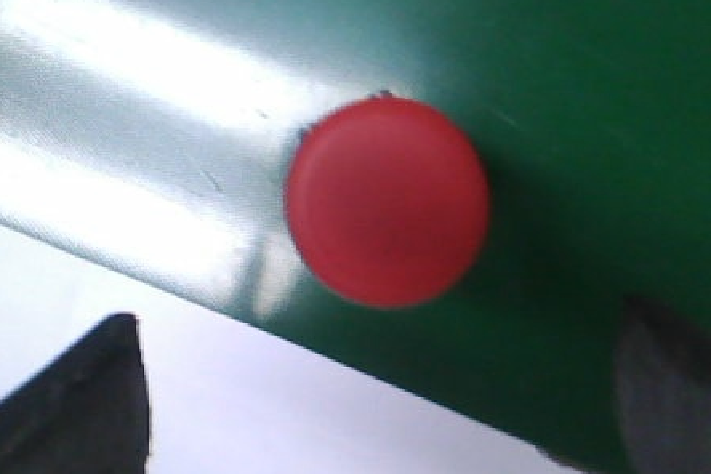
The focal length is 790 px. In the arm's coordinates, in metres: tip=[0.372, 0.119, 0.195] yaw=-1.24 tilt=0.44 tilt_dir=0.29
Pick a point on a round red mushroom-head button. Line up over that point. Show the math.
Round red mushroom-head button: at (388, 192)
Going straight down, the gripper lands at: (387, 319)
Error right in the image ~ 0.000 m
Error up in the image ~ 0.028 m
Image right, in the arm's axes = (cos(yaw), sin(yaw)) = (cos(-1.24), sin(-1.24)) = (0.325, -0.946)
Image up, in the arm's axes = (-sin(yaw), cos(yaw)) = (0.946, 0.325)
Move = error right * image right + error up * image up = 0.000 * (0.325, -0.946) + 0.028 * (0.946, 0.325) = (0.026, 0.009) m
Goal = tip + move = (0.372, 0.119) + (0.026, 0.009) = (0.398, 0.128) m
Length of the move = sqrt(0.026**2 + 0.009**2) = 0.028 m
Lined up before moving (within 0.02 m)? 0.028 >= 0.02, so no
